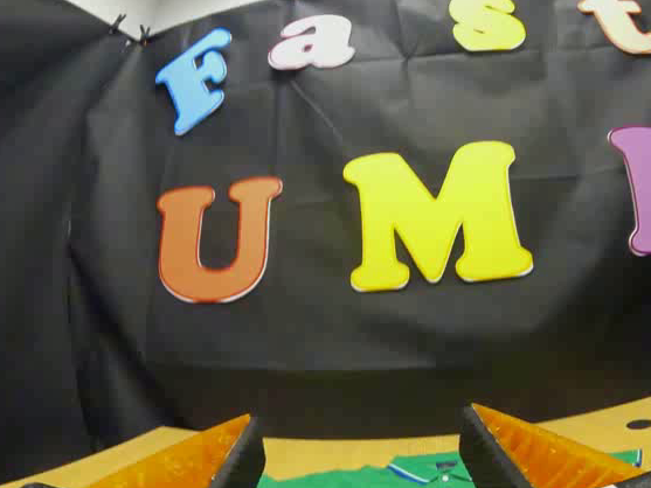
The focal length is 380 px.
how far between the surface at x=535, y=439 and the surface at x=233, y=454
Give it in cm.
The surface at x=233, y=454 lies at a distance from the surface at x=535, y=439 of about 9.2cm.

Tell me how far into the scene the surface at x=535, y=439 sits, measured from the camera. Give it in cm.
The estimated depth of the surface at x=535, y=439 from the camera is 8.3cm.

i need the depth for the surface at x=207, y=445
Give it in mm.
The depth of the surface at x=207, y=445 is 102mm.

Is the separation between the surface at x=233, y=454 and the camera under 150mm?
yes

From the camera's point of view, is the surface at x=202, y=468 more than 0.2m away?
no

